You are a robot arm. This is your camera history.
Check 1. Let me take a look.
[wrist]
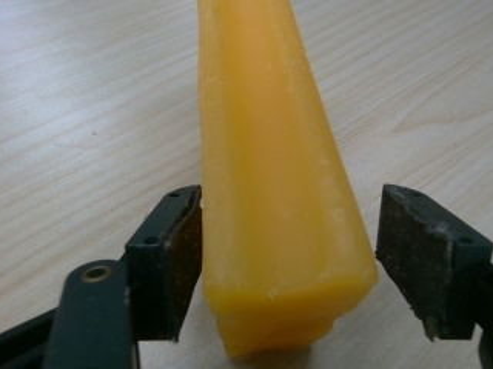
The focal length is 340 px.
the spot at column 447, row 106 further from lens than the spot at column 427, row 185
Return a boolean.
true
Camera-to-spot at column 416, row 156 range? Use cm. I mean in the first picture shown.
16.2 centimetres
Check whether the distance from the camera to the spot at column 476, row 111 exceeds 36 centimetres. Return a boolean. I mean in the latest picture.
false
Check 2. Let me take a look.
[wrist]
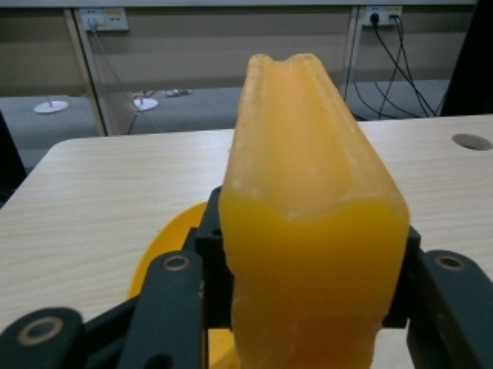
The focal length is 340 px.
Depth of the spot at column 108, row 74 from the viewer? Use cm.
166.4 centimetres
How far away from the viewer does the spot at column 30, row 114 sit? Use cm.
228.8 centimetres
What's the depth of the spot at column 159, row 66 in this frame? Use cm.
165.2 centimetres
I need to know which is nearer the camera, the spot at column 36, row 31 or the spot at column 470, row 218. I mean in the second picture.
the spot at column 470, row 218
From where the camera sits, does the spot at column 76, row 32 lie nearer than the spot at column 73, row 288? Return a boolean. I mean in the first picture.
false
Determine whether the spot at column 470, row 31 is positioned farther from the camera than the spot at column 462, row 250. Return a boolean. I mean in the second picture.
true
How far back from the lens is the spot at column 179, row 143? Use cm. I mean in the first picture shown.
17.0 centimetres
